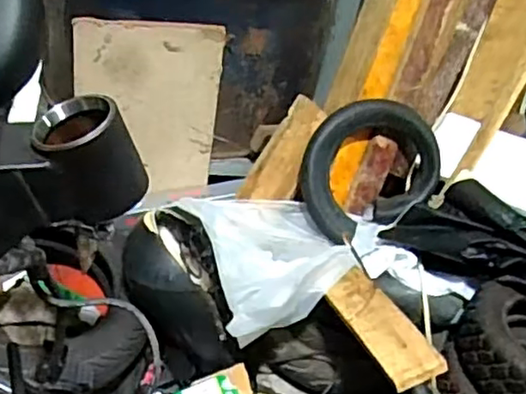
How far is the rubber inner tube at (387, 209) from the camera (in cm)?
106.5
